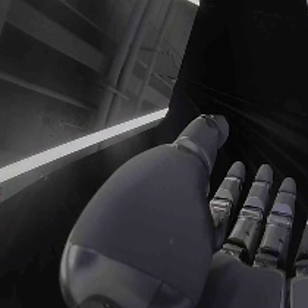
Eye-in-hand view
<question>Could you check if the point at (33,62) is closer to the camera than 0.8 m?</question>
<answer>no</answer>
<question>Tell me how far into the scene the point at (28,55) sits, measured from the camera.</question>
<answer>around 1.75 m</answer>
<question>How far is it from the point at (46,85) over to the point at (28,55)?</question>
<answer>around 0.34 m</answer>
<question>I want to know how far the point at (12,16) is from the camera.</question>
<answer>around 1.49 m</answer>
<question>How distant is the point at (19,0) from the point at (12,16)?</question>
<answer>around 0.14 m</answer>
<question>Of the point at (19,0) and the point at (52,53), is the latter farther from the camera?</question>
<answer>yes</answer>
